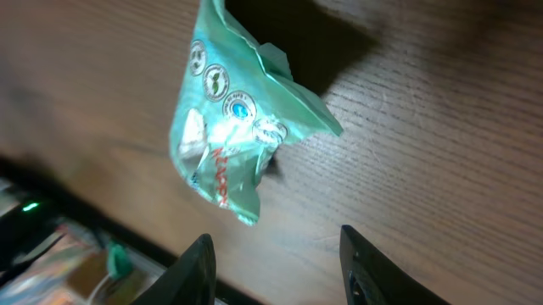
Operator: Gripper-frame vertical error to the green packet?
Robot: 0.042 m up
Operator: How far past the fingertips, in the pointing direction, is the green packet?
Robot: ~0.029 m
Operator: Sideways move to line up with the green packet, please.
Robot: 0.008 m left
